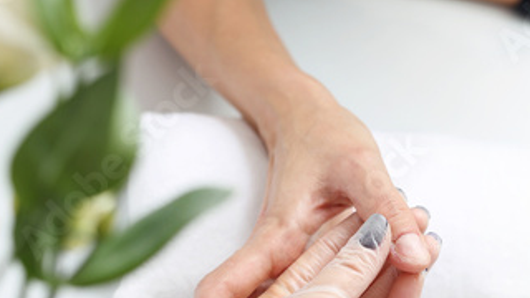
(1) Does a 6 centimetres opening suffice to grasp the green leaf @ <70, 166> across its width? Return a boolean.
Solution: True
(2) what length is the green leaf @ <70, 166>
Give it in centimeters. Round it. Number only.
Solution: 6
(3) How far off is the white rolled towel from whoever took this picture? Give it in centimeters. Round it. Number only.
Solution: 64
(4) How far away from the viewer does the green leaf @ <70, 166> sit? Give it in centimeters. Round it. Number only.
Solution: 34
